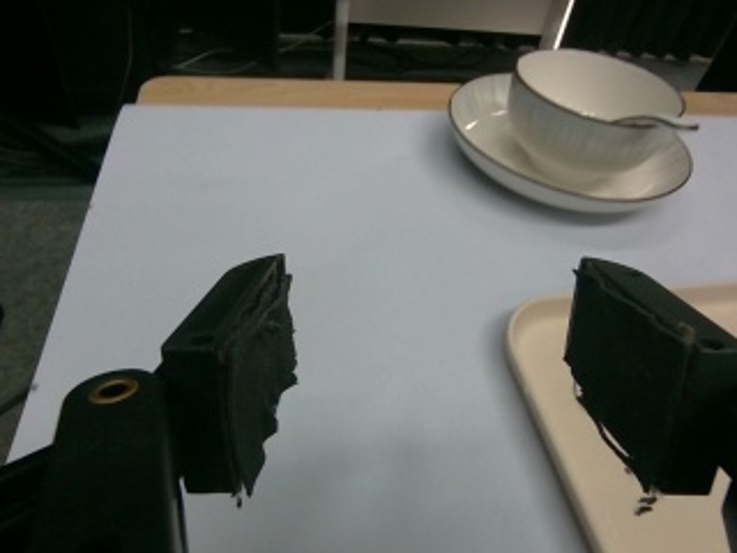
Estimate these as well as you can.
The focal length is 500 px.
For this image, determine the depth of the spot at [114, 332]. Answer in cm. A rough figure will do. Approximately 24 cm.
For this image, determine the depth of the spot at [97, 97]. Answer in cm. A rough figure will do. Approximately 133 cm.
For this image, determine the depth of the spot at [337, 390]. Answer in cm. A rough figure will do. Approximately 23 cm.
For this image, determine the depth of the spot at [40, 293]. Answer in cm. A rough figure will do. Approximately 106 cm.
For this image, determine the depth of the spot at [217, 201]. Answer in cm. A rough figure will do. Approximately 32 cm.
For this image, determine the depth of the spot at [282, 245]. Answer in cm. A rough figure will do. Approximately 29 cm.
